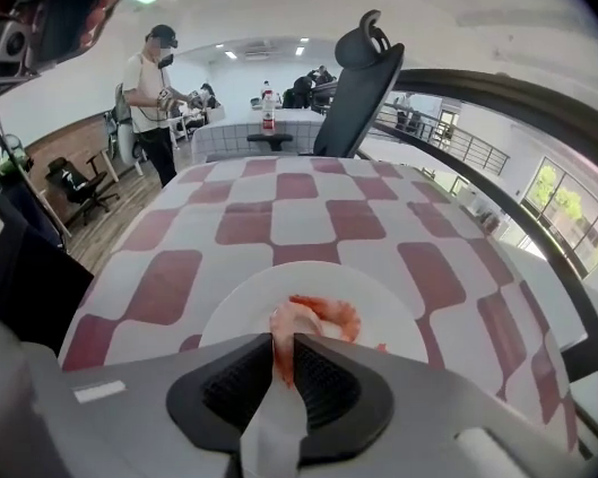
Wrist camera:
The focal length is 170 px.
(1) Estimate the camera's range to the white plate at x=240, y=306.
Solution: 11.5 cm
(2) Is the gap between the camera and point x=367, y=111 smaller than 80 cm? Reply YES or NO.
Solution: YES
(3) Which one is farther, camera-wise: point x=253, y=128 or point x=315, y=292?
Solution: point x=253, y=128
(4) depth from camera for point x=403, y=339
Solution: 10.3 cm
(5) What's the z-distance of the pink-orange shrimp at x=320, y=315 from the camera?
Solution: 11.7 cm
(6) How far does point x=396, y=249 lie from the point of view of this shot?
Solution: 17.8 cm
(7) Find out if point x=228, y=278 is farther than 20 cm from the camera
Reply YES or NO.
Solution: NO
